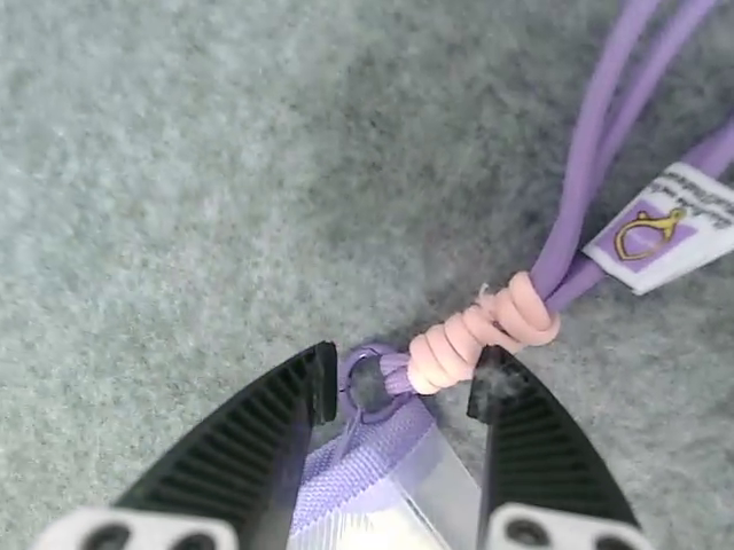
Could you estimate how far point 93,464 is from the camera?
0.195 metres

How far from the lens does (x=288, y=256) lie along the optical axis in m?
0.159

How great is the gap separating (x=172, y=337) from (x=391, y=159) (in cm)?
9.6

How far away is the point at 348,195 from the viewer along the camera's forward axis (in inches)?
5.95

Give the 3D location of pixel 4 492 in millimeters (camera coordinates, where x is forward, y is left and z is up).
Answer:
(213, 156, -90)

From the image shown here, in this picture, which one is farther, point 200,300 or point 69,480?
point 69,480

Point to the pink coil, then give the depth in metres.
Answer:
(482, 332), 0.132 metres

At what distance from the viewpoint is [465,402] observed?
0.147 m

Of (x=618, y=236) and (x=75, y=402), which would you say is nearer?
(x=618, y=236)

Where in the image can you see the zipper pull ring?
[369,378]

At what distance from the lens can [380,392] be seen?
0.155 m

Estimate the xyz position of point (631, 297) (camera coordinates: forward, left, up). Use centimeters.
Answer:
(13.1, -6.4, -0.5)

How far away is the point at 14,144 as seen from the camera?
18.9 cm

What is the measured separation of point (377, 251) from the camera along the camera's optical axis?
0.150 meters

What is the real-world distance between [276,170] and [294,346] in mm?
55

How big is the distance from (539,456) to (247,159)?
118mm

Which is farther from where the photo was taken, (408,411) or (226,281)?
(226,281)

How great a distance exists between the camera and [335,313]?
157mm
